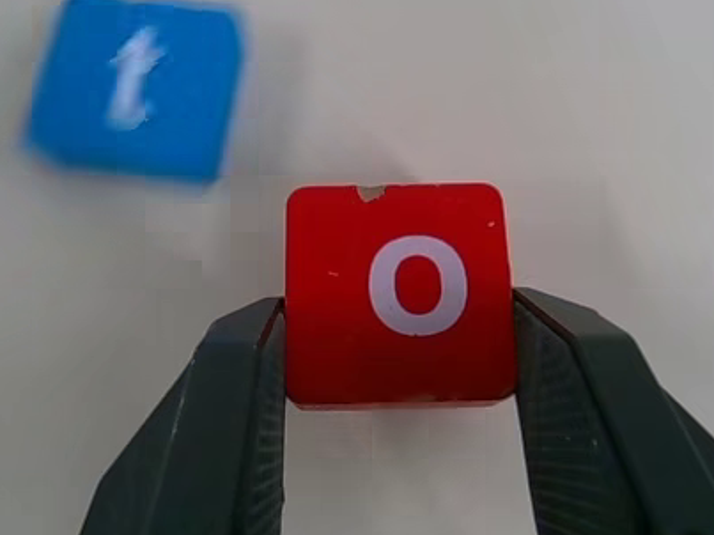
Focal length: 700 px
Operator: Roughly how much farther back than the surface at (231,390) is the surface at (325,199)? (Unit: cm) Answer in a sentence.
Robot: The surface at (325,199) sits 3.1 centimetres further back.
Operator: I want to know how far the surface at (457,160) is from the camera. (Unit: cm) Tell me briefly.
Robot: About 13.7 centimetres.
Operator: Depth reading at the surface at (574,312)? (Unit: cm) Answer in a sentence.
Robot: The surface at (574,312) sits about 8.7 centimetres away.
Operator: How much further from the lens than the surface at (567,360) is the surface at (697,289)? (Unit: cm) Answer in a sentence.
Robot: The gap is 5.5 centimetres.
